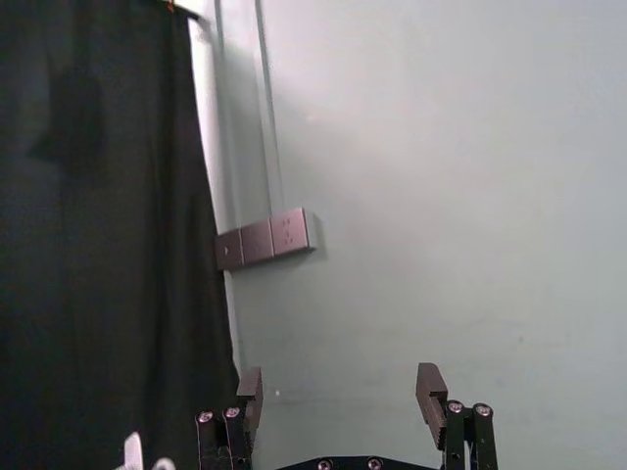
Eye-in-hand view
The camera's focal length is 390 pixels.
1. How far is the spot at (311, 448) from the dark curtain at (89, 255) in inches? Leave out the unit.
23.4
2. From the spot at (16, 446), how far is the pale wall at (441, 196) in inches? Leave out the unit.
32.6
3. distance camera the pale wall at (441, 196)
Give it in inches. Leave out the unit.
27.1
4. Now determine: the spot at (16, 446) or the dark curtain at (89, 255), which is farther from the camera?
dark curtain at (89, 255)
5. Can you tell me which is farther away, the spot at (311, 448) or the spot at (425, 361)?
spot at (311, 448)
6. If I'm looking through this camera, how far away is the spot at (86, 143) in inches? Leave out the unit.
31.2
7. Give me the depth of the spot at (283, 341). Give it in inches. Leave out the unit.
33.4
